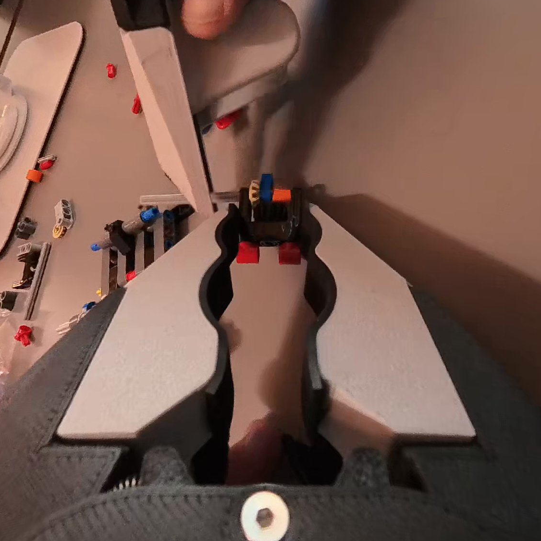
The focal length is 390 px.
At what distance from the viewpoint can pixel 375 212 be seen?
0.469 ft

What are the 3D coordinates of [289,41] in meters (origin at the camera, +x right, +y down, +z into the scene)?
(0.006, -0.080, 0.131)

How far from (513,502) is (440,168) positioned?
105mm

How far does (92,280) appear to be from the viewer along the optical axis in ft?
0.780

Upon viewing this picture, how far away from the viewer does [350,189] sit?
0.151 meters

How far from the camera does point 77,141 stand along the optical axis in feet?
0.955

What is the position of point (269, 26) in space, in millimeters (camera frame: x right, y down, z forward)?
(-1, -84, 130)

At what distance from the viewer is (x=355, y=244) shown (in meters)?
0.109

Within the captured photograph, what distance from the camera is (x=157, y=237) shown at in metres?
0.191

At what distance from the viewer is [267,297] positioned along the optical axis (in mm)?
162

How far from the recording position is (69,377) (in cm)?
7.3

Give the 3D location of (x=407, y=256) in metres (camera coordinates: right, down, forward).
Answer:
(0.047, -0.005, 0.133)

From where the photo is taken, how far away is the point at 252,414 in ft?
0.509
